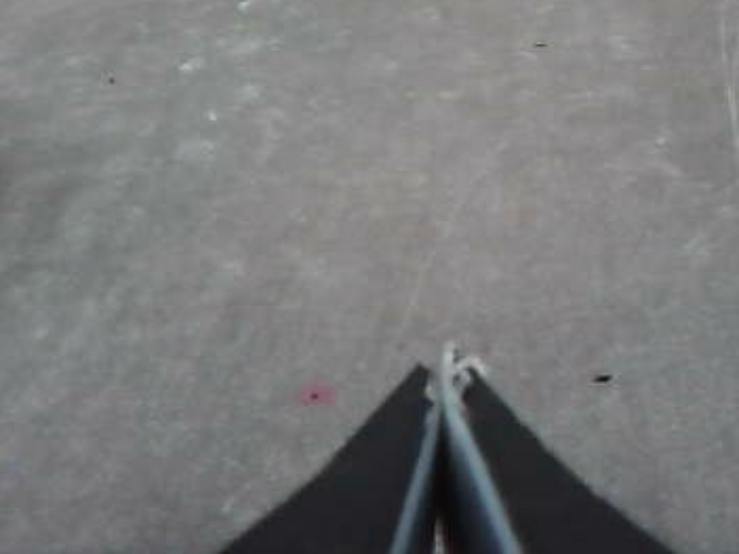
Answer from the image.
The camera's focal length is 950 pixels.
Q: Can you tell how far the spot at pixel <544, 458> is from the camera?
1: 17 cm 2: 28 cm 3: 10 cm 4: 47 cm
A: 3
Q: Which of the two, the spot at pixel <666, 363> or the spot at pixel <188, 49>, is further from the camera?
1: the spot at pixel <188, 49> 2: the spot at pixel <666, 363>
A: 1
Q: How much distance separates the camera from the spot at pixel <502, 298>?
1: 7 cm 2: 33 cm 3: 19 cm 4: 11 cm
A: 2
